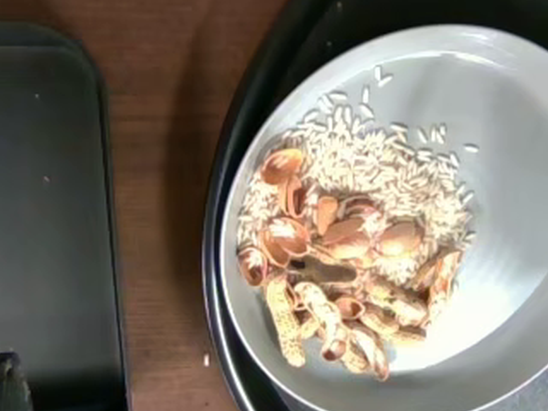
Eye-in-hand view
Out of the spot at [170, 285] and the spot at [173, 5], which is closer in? The spot at [173, 5]
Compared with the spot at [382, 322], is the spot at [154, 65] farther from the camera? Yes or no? No
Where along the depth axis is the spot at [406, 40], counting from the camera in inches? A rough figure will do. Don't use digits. Nine inches
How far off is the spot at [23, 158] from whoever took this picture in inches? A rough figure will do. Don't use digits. Nine inches
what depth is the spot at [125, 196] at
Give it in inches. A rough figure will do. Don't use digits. Nine inches
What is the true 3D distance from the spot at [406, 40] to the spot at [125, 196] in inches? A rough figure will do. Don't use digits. Five inches
